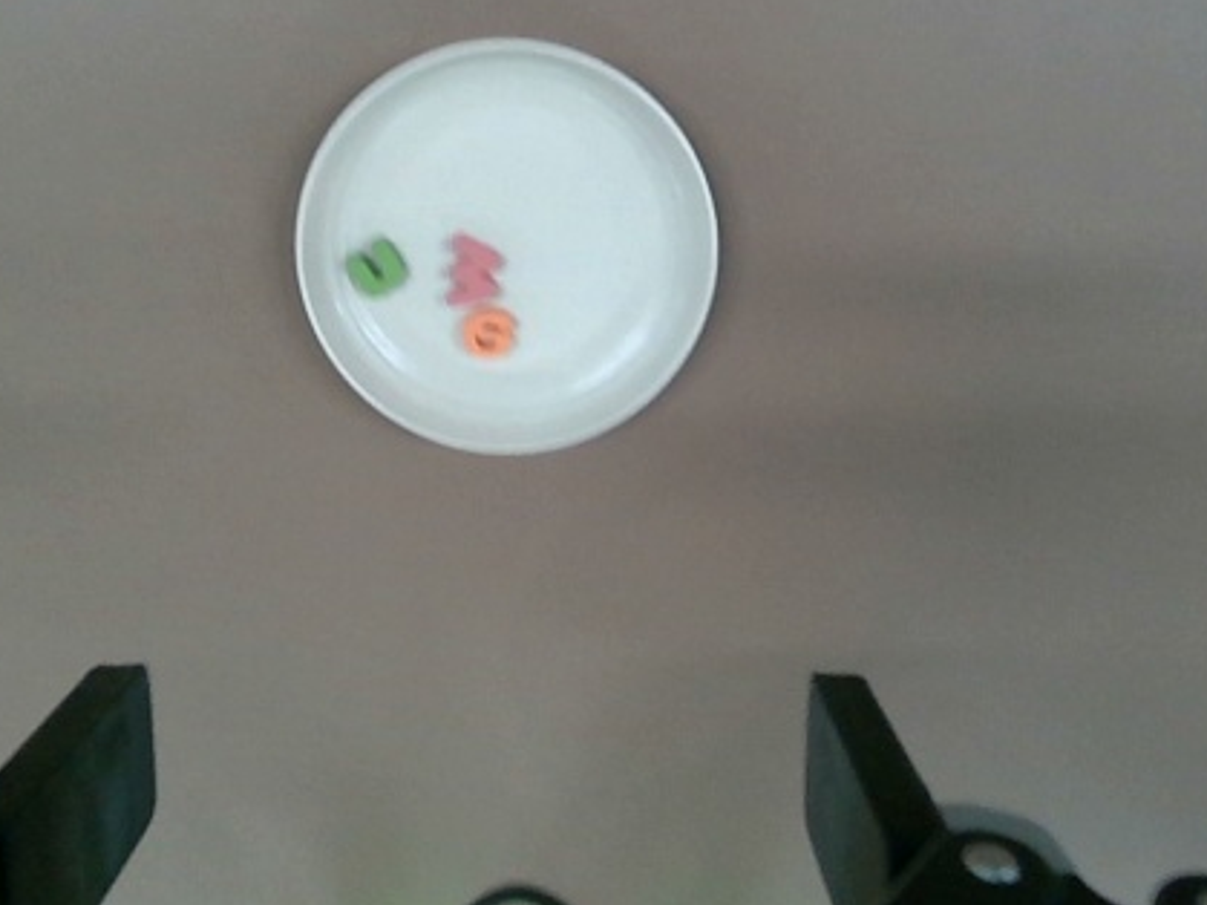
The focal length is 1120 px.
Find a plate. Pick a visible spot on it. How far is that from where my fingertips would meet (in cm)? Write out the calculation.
Where the fingertips would meet: pixel (489, 698), depth ~ 16.4 cm
Plate: pixel (508, 214), depth ~ 54.1 cm
Ahead = object depth - fingertip depth = 54.1 - 16.4 = 37.7 cm
Right of the fingertips ~ -1.6 cm
Down from the fingertips ~ -9.7 cm
Straight-line distance = sqrt(ahead**2 + right**2 + down**2) = sqrt(37.7**2 + (-1.6)**2 + (-9.7)**2) = 39.0 cm
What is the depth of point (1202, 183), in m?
0.55
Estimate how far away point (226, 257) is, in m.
0.55
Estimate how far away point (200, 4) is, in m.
0.52
